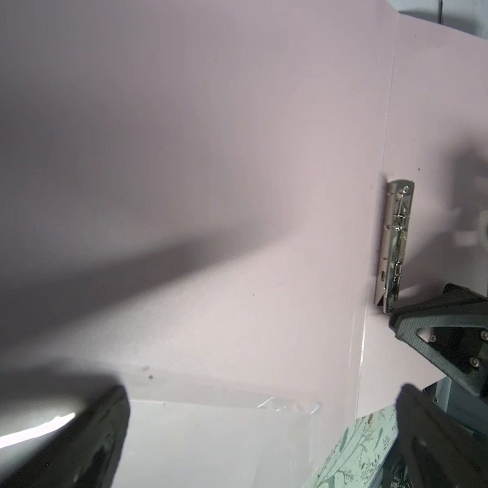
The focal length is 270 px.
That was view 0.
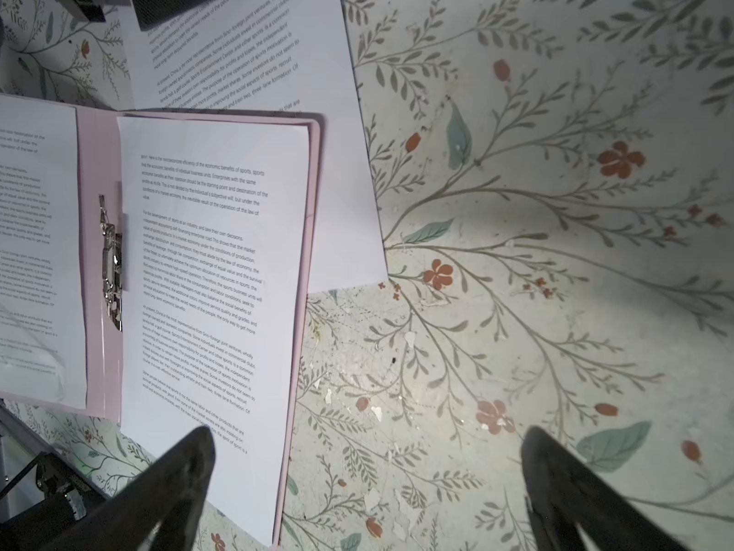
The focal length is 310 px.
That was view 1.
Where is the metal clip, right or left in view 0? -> Right
